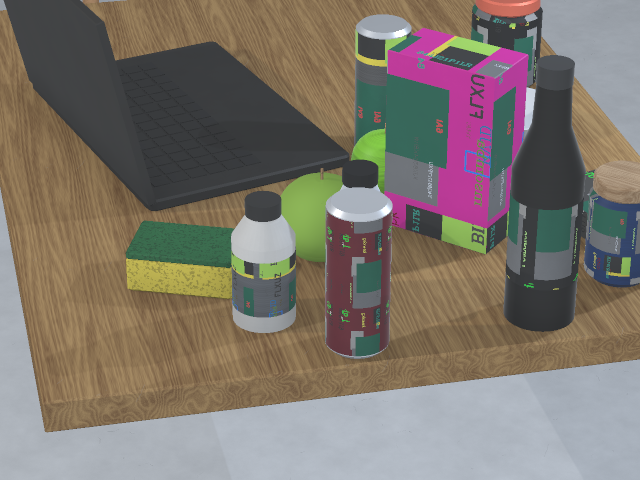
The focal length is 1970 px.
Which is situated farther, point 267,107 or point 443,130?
point 267,107

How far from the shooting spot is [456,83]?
5.547ft

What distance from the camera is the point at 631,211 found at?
165.9 cm

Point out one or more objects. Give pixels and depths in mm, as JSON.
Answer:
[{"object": "laptop", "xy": [173, 107], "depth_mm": 1987}]

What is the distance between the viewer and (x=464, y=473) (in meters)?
2.715

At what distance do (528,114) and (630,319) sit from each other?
0.390 metres

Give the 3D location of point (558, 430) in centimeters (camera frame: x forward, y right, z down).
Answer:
(280.7, 34.1, 27.2)

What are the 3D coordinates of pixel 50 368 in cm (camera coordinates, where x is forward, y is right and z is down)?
(158.5, -21.7, 10.4)

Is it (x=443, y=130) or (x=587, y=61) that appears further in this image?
(x=587, y=61)

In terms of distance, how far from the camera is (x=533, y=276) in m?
1.613

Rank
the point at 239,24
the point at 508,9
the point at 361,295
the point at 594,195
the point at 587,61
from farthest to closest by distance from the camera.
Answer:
the point at 587,61
the point at 239,24
the point at 508,9
the point at 594,195
the point at 361,295

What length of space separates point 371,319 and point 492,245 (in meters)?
0.218

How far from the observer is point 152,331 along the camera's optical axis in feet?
5.366

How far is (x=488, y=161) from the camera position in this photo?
67.16 inches

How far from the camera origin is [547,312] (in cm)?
162.9

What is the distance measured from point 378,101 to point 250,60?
28.2cm

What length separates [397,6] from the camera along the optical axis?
2.254 meters

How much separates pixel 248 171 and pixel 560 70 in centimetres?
42.0
